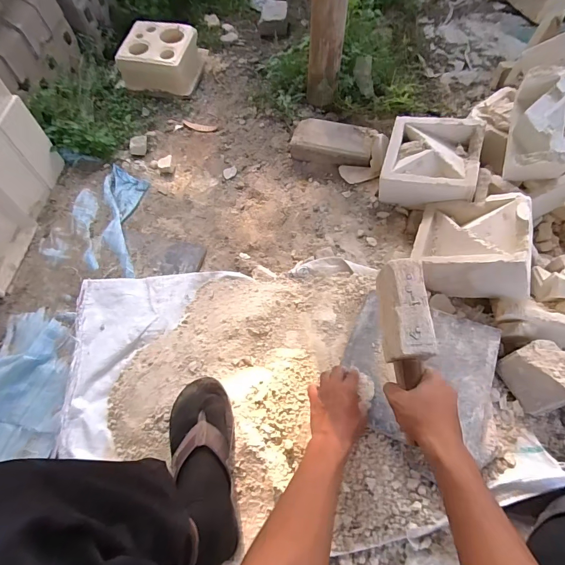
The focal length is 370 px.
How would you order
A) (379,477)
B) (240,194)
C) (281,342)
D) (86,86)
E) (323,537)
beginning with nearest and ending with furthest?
(323,537) < (379,477) < (281,342) < (240,194) < (86,86)

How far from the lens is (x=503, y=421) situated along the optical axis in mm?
648

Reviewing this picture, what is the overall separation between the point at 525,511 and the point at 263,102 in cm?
115.0

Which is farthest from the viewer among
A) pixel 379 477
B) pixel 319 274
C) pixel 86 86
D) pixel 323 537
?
pixel 86 86

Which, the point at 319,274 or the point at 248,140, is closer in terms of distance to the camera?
the point at 319,274

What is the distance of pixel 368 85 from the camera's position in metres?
1.033

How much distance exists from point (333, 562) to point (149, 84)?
1.327 meters

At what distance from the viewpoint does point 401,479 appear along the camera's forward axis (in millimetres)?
590

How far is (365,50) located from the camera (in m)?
1.059

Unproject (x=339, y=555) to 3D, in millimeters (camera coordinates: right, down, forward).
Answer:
(88, 419, 567)

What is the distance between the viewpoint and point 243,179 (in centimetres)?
98.4

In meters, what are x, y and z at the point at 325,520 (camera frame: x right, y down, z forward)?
(0.044, 0.242, 0.374)

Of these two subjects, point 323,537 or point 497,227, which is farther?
point 497,227

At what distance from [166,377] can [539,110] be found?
0.891 m

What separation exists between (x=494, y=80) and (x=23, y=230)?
4.478 ft

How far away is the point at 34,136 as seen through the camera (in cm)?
90.4

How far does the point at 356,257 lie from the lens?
81.9 centimetres

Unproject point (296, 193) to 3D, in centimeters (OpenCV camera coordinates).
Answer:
(3.5, -22.8, 93.9)

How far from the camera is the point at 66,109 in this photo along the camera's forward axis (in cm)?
101.3

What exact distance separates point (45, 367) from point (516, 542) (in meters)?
0.770

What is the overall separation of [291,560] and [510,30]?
63.19 inches

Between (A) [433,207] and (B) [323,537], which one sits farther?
(A) [433,207]

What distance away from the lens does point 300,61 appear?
3.552ft
